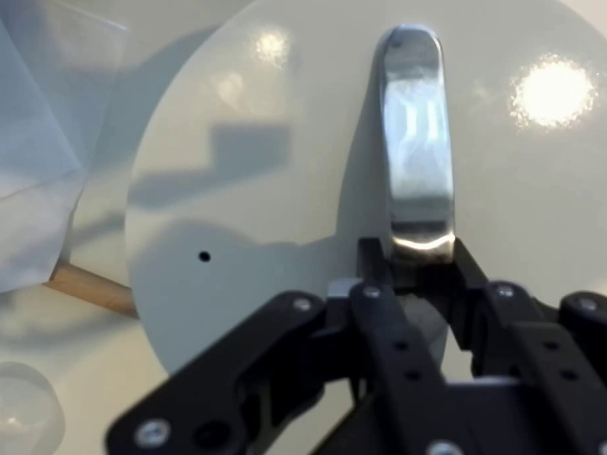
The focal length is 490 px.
**Question:** What is the length of the shiny metal strap handle located at (414, 119) at its widest or tallest, whichever is longer in meters? Number only.
**Answer:** 0.080

**Question:** Is the shiny metal strap handle located at (414, 119)'s width under 0.009 meters? Write 1 for yes and 0 for no.
**Answer:** 0

